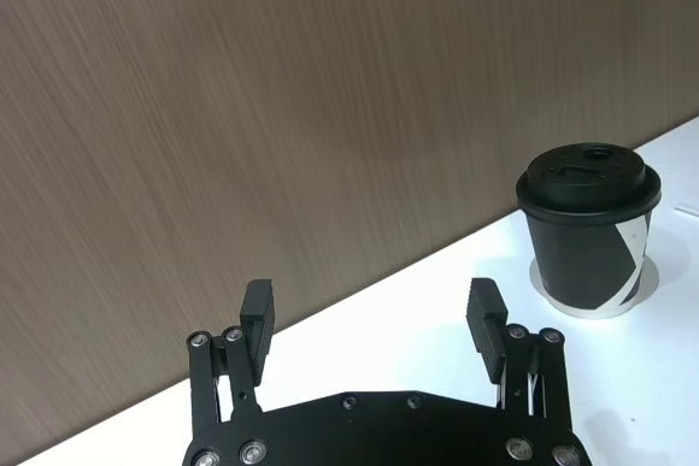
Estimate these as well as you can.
Any idea how wide the black cup is? Answer in a sentence.
The span of the black cup from edge to edge is 7.8 cm.
Depth of the black cup from the viewer? Answer in a sentence.
The z-distance from the camera to the black cup is 29.1 cm.
Okay, and how long is the black cup? Answer in a sentence.
The overall length of the black cup works out to 12.2 cm.
